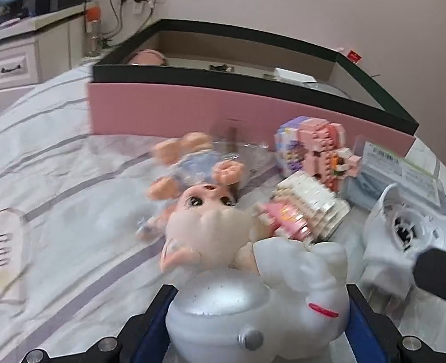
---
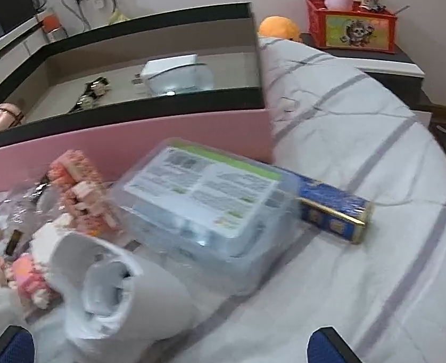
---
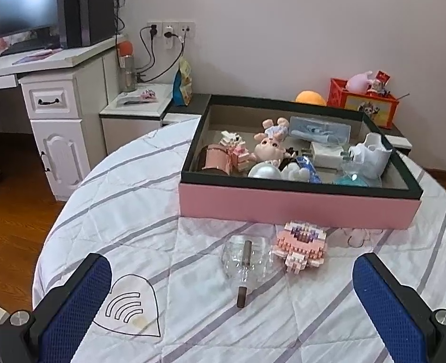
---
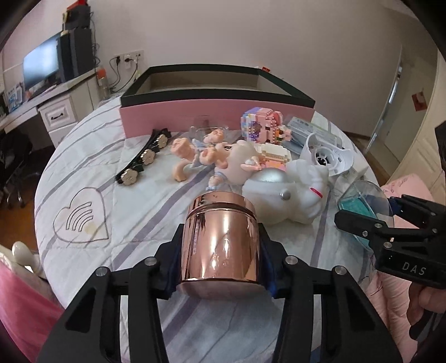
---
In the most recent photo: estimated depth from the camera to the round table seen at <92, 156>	16.9 cm
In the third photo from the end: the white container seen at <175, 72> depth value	28.5 cm
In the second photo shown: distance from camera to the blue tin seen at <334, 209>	16.5 cm
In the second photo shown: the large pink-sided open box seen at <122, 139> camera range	20.1 cm
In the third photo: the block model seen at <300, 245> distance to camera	26.9 cm
